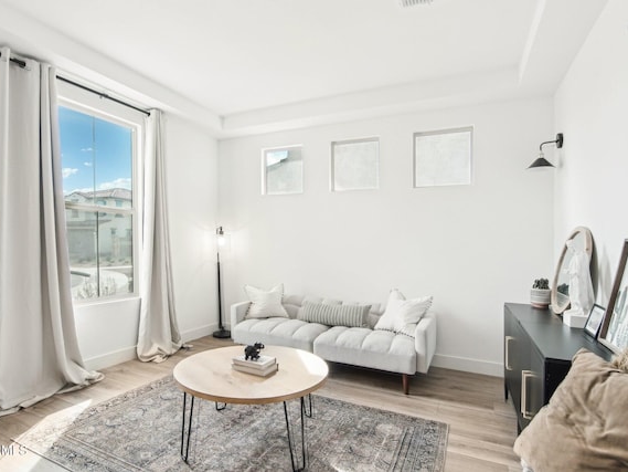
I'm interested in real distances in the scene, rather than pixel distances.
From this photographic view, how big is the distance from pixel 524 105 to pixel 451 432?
298cm

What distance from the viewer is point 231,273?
16.6 ft

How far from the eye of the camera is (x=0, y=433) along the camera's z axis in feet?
7.82

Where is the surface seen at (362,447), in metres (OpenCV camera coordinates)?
(0.30, 1.31, 2.34)

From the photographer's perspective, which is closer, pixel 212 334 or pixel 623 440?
pixel 623 440

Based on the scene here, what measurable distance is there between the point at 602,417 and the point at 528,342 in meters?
1.07

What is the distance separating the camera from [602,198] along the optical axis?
91.8 inches

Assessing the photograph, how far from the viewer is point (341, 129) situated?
14.4 ft

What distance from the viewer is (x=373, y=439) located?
7.98 feet

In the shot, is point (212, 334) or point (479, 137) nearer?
point (479, 137)

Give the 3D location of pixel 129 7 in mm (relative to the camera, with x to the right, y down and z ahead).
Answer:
(-1250, -1547, 2495)

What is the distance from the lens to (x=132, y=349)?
393 cm

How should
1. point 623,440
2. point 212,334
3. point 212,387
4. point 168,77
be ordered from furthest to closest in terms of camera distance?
1. point 212,334
2. point 168,77
3. point 212,387
4. point 623,440

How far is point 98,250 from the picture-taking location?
3.70 metres

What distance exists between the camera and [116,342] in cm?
376

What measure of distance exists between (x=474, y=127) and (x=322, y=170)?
167 centimetres

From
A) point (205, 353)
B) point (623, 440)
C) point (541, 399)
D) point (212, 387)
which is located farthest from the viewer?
point (205, 353)

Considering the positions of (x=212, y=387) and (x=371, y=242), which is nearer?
(x=212, y=387)

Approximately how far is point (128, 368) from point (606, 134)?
4243 mm

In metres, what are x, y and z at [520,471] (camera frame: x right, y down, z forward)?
(1.14, 1.31, 2.13)

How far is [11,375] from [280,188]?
3.24 m

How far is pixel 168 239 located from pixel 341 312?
6.83 feet

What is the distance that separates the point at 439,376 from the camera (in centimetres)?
362
